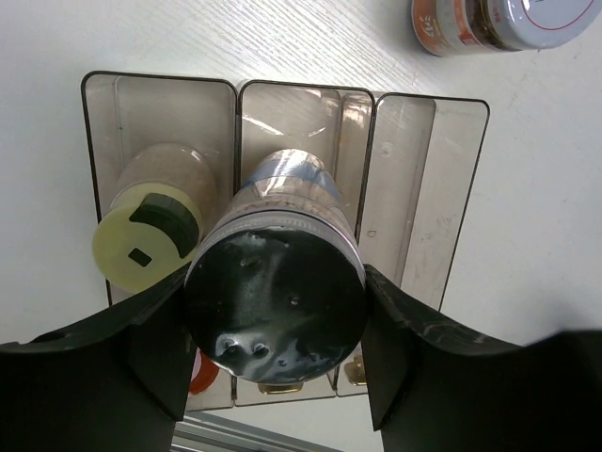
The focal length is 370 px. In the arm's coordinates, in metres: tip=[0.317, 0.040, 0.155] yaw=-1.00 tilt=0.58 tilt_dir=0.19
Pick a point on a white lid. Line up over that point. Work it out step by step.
White lid: pixel (528, 24)
Where the gripper would land: (280, 271)
Error right in the image ≈ 0.133 m
Error up in the image ≈ 0.100 m
Image right, in the arm's axes = (cos(yaw), sin(yaw)) = (cos(-1.00), sin(-1.00)) = (0.540, -0.841)
Image up, in the arm's axes = (-sin(yaw), cos(yaw)) = (0.841, 0.540)
Move = error right × image right + error up × image up = 0.133 × (0.540, -0.841) + 0.100 × (0.841, 0.540) = (0.156, -0.058) m
Target = tip + move = (0.317, 0.040) + (0.156, -0.058) = (0.473, -0.018) m
Length of the move = √(0.156² + (-0.058)²) = 0.166 m
Already lined up (within 0.02 m)? 0.166 ≥ 0.02, so no
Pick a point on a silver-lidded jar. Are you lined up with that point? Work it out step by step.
Silver-lidded jar: pixel (277, 310)
Where the gripper would land: (280, 271)
Error right in the image ≈ -0.010 m
Error up in the image ≈ 0.009 m (measured parallel to the ground, though from here the point appears below the landing spot)
Image right, in the arm's axes = (cos(yaw), sin(yaw)) = (cos(-1.00), sin(-1.00)) = (0.540, -0.841)
Image up, in the arm's axes = (-sin(yaw), cos(yaw)) = (0.841, 0.540)
Move = error right × image right + error up × image up = -0.010 × (0.540, -0.841) + 0.009 × (0.841, 0.540) = (0.002, 0.013) m
Target = tip + move = (0.317, 0.040) + (0.002, 0.013) = (0.319, 0.053) m
Length of the move = √(0.002² + 0.013²) = 0.013 m
Lined up (within 0.02 m)? 0.013 < 0.02, so yes
